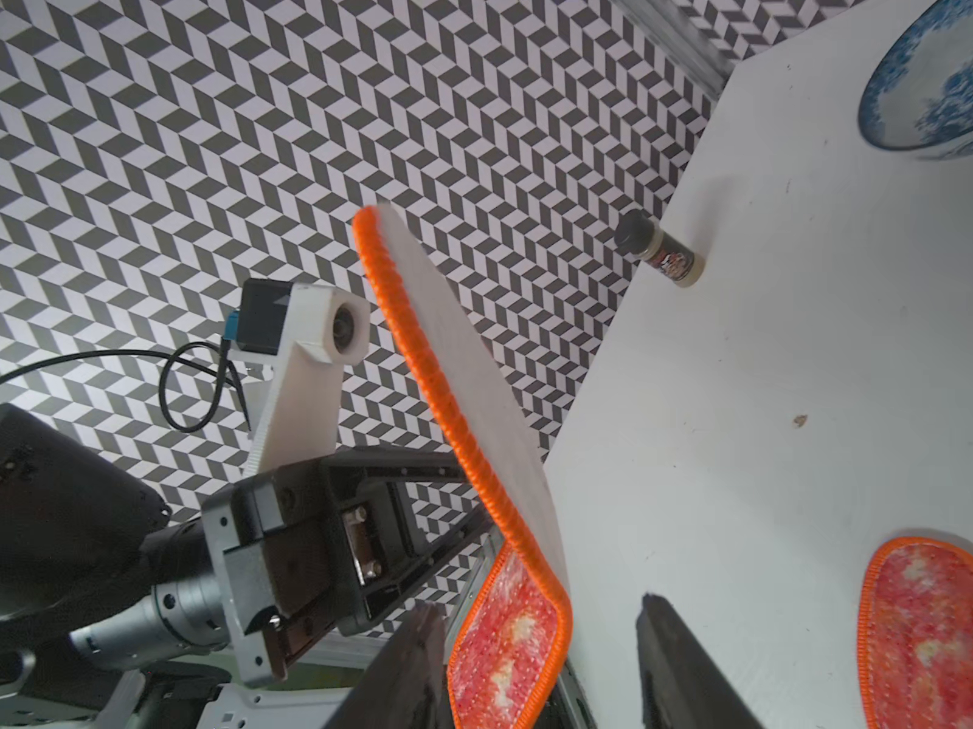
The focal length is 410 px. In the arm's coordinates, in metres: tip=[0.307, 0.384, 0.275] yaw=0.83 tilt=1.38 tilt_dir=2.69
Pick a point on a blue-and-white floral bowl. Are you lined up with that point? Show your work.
Blue-and-white floral bowl: at (966, 82)
Going straight down, the gripper lands at: (952, 708)
Gap right in the picture ≈ 0.200 m
Gap up in the picture ≈ 0.305 m
Picture right, in the arm's axes = (cos(yaw), sin(yaw)) = (cos(0.83), sin(0.83)) = (0.675, 0.738)
Picture up, in the arm's axes = (-sin(yaw), cos(yaw)) = (-0.738, 0.675)
Move = gap right * picture right + gap up * picture up = 0.200 * (0.675, 0.738) + 0.305 * (-0.738, 0.675) = (-0.090, 0.353) m
Goal = tip + move = (0.307, 0.384) + (-0.090, 0.353) = (0.217, 0.737) m
Length of the move = sqrt((-0.090)^2 + 0.353^2) = 0.364 m
Lined up (within 0.02 m)? 0.364 >= 0.02, so no
